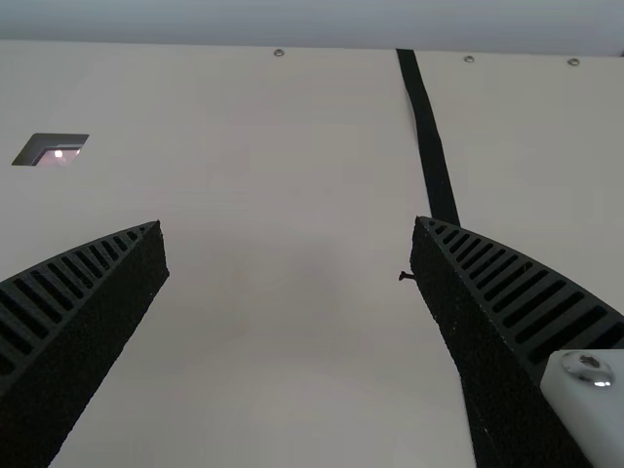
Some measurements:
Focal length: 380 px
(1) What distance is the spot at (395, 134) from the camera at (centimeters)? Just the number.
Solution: 42.7
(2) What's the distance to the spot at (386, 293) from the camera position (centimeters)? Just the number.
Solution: 30.6
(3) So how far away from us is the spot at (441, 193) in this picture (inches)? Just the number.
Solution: 14.6
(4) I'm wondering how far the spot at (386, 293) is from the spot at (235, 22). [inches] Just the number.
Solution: 18.8
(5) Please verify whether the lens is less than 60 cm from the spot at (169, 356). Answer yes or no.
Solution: Yes.
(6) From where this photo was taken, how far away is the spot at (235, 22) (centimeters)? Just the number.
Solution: 56.4
